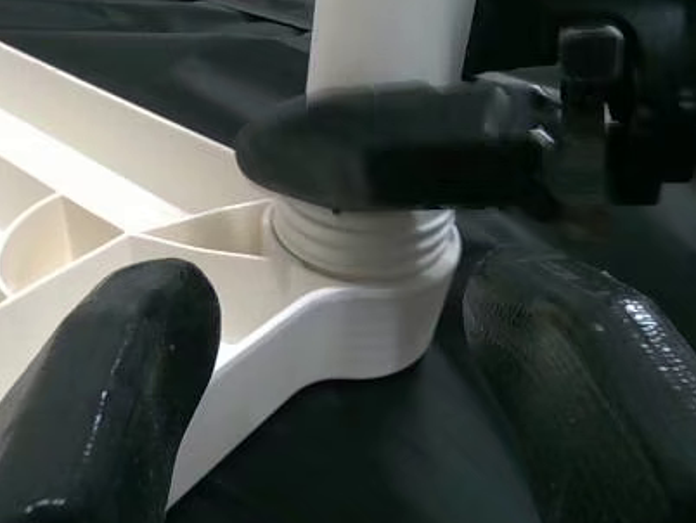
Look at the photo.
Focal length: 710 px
In this photo, does the corner socket at (x=369, y=295) lie less than 0.1 metres from the point the shot was taken from? (yes/no) Answer: No.
I'd like the distance from the camera to pixel (x=506, y=378). Measure in metres. Answer: Depth: 0.086 metres.
Say the depth of pixel (x=449, y=2). Measure in metres. Answer: That's 0.146 metres.
